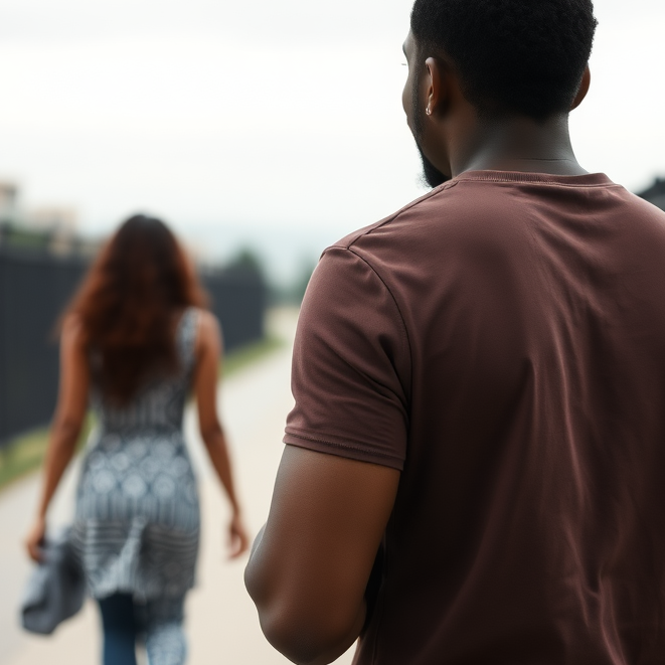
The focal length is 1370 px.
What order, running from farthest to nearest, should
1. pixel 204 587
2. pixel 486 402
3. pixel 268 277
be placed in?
1. pixel 268 277
2. pixel 204 587
3. pixel 486 402

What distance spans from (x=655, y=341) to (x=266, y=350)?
35.1 meters

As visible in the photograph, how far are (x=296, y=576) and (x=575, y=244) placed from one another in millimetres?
480

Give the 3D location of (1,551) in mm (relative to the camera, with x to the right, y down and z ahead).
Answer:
(-2202, 1461, 9202)

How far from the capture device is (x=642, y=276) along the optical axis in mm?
1558

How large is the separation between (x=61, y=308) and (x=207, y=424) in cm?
1301

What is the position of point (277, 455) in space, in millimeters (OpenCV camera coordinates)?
(-556, 1236, 13802)

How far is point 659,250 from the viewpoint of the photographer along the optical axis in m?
1.59

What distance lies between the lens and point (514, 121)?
164cm

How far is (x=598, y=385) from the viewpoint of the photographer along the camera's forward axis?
1.52 meters

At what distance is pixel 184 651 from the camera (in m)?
4.61

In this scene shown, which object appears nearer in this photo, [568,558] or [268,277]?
[568,558]

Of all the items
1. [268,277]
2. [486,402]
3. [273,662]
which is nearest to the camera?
[486,402]

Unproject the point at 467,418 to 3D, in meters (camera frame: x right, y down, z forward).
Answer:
(0.14, 0.09, 1.46)

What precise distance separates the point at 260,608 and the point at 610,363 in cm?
48

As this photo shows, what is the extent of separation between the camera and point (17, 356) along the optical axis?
1472 cm

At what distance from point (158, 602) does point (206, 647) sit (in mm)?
2272

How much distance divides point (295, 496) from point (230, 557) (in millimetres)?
3551

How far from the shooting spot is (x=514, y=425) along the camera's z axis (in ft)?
4.78

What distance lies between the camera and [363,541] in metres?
1.45

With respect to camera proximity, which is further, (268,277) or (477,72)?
(268,277)

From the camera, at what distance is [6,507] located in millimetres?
11081

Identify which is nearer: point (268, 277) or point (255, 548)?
point (255, 548)
